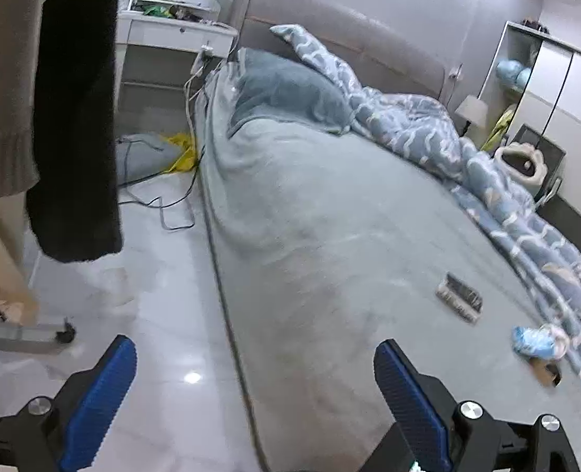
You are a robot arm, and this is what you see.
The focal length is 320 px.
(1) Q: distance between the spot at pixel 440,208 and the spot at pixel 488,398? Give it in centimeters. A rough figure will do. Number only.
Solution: 56
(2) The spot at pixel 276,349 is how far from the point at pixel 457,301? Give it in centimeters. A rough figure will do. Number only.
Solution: 28
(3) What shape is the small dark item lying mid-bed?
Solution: Roughly rectangular
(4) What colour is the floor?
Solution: White or pale grey
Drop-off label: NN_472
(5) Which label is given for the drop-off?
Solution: NN_472
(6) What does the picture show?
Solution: A bedroom with a grey-covered bed, a pillow and patterned bedding, a pale shiny floor, and parts of a gripper at the bottom edge.
